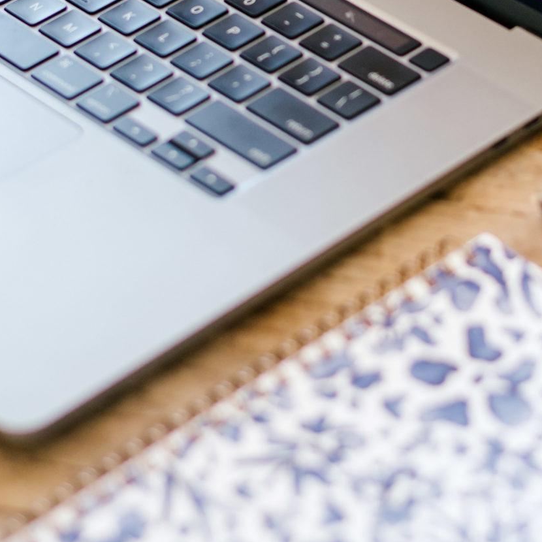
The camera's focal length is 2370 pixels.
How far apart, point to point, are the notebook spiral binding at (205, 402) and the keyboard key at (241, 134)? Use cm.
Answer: ~10.2 cm
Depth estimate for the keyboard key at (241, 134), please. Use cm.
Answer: ~76.8 cm
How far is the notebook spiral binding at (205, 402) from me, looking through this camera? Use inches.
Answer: ~27.6 in
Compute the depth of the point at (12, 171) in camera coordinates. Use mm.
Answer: ~758 mm
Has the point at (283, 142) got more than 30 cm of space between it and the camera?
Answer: yes
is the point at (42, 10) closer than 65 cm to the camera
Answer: no
